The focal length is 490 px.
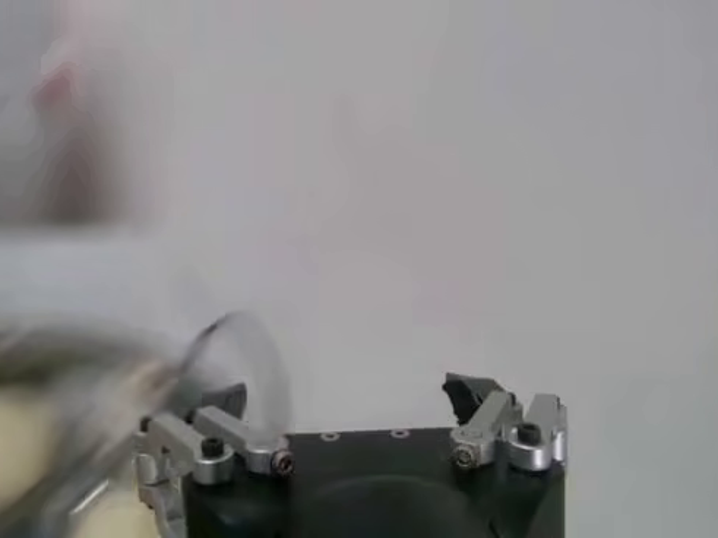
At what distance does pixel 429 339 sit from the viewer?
0.353m

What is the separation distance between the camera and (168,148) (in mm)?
417

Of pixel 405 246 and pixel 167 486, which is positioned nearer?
pixel 167 486

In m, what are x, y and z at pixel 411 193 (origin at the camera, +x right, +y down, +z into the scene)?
(0.038, -0.055, 0.358)

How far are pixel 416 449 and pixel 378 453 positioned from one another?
1.3cm

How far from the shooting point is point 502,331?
0.344 m

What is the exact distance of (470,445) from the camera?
0.493 feet

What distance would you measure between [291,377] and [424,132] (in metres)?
0.213

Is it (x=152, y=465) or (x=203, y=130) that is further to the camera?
(x=203, y=130)

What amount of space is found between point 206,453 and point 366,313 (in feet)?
0.755

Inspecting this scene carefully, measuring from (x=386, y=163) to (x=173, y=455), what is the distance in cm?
26.3

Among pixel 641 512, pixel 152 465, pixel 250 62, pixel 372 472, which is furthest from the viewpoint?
pixel 250 62

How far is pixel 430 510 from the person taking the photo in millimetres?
128

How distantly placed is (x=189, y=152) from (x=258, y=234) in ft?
0.322

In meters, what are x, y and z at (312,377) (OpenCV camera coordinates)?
(-0.038, 0.086, 0.380)

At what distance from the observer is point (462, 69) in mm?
346

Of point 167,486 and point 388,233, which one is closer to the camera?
point 167,486

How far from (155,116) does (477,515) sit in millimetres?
413

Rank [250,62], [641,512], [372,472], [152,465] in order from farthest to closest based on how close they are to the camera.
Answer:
1. [250,62]
2. [641,512]
3. [152,465]
4. [372,472]

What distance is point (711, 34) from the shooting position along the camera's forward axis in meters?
0.314

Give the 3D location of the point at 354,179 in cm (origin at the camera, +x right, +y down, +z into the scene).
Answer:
(-0.4, -6.8, 36.7)

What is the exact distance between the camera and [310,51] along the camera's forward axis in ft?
1.210

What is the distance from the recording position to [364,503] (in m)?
0.130
